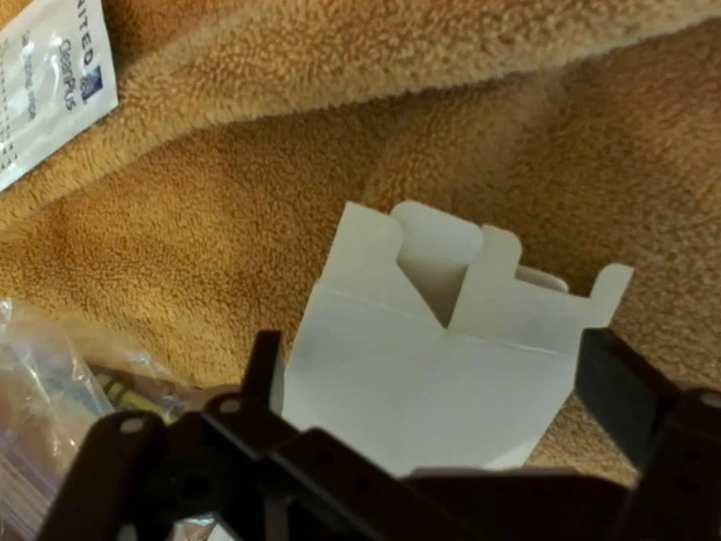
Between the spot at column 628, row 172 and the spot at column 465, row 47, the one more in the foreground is the spot at column 465, row 47.
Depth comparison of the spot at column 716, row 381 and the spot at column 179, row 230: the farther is the spot at column 179, row 230.
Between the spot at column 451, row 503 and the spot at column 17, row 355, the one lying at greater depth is the spot at column 17, row 355.
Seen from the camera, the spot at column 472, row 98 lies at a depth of 6.7 in.
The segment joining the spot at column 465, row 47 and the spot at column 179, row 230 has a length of 4.9 in.
